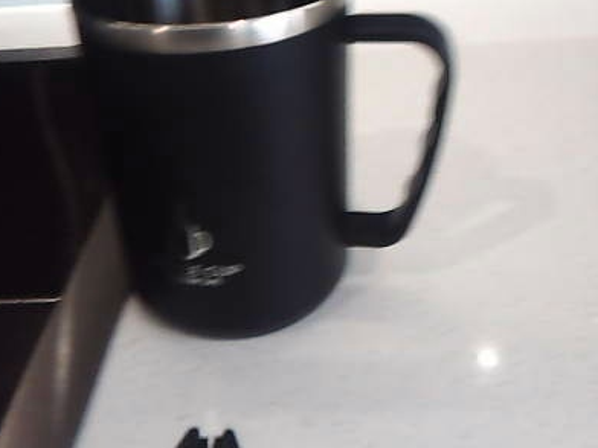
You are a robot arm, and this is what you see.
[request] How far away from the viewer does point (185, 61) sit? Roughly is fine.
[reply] ~174 mm
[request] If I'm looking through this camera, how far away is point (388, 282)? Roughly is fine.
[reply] ~258 mm
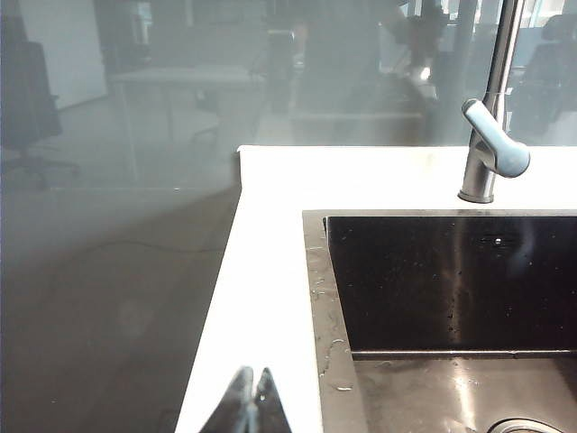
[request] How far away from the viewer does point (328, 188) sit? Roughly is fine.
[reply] ~621 mm
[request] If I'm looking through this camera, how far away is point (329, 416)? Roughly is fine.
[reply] ~226 mm
